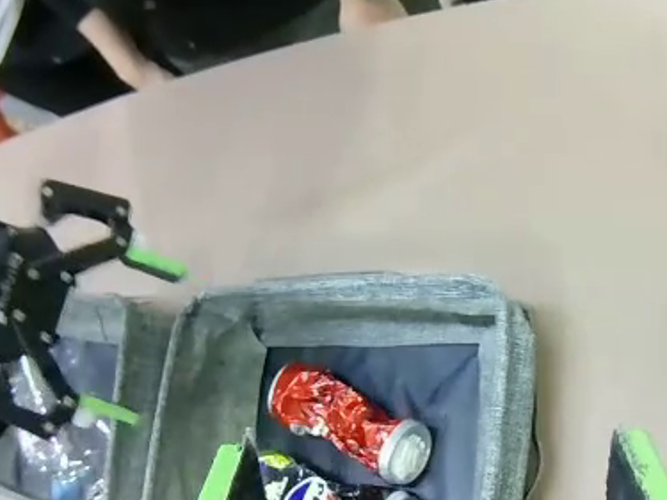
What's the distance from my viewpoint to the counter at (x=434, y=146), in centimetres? 56.2 centimetres from the camera.
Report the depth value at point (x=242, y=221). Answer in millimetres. Roughly 660 millimetres from the viewpoint.
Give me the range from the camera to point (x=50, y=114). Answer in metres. I'd estimate 1.376 metres.
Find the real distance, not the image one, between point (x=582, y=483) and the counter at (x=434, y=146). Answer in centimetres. Roughly 31.2 centimetres.
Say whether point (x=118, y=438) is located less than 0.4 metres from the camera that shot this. No
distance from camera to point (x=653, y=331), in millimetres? About 403 millimetres.
